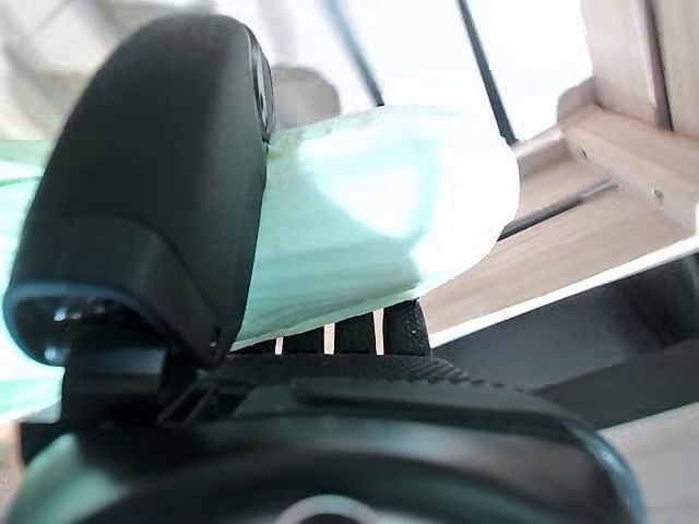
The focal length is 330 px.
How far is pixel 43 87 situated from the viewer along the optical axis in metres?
0.227

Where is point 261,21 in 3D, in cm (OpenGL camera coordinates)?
(-3.7, 14.6, -20.0)

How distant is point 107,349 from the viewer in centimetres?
4.6

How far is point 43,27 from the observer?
209 mm

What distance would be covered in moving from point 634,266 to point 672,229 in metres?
0.021

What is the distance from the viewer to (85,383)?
0.147ft

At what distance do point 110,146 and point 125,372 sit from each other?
0.106 ft

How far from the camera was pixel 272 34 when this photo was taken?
0.668 ft

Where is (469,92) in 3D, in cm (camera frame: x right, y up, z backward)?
(9.5, 11.0, -21.4)

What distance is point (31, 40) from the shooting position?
0.213 m

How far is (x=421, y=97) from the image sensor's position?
216 mm

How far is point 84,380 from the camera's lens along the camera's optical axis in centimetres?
4.5

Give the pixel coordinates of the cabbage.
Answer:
(371, 206)
